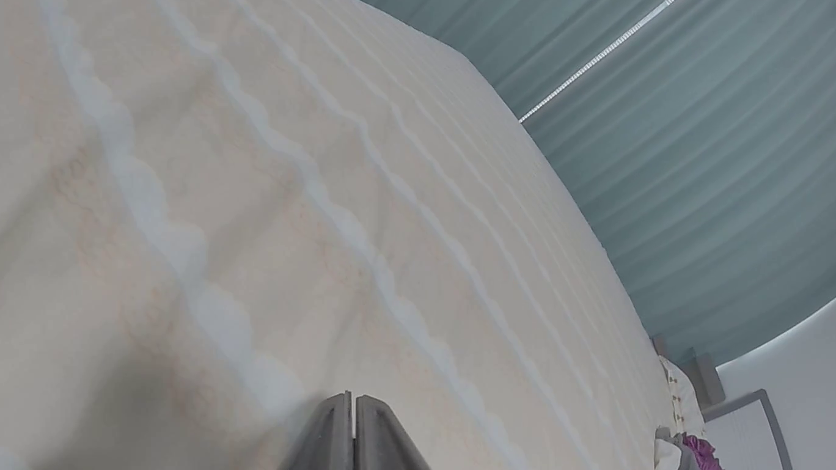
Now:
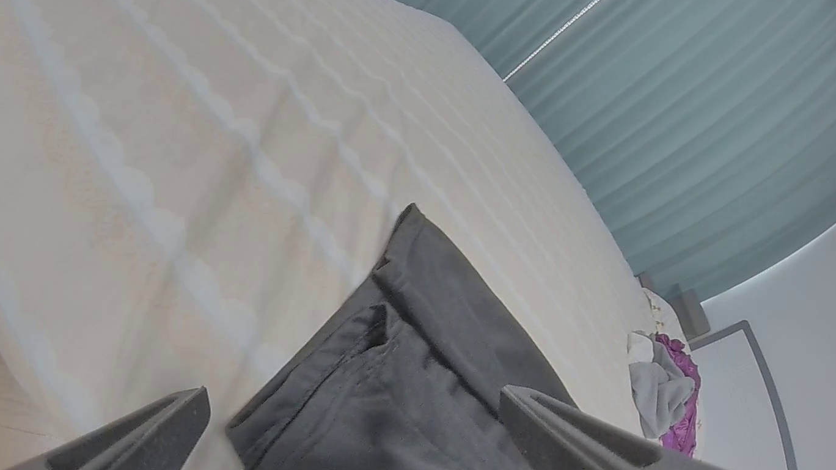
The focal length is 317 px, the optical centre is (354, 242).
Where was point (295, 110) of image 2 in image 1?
[92, 205]
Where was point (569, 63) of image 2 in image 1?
[591, 106]
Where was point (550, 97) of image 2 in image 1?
[569, 142]
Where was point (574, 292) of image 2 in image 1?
[610, 425]
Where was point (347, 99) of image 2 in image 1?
[261, 159]
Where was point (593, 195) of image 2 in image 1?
[609, 251]
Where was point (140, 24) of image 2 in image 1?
out of view
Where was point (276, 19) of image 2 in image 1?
[177, 16]
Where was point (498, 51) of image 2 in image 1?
[515, 89]
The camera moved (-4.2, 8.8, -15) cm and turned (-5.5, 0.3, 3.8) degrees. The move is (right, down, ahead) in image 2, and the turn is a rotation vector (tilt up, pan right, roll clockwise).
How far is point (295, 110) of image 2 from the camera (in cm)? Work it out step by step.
Same point in image 1: (92, 205)
Lens distortion: too large to triangulate
Depth ≈ 23.4 cm
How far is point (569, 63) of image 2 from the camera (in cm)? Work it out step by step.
Same point in image 1: (591, 106)
Lens distortion: too large to triangulate
Depth ≈ 122.4 cm
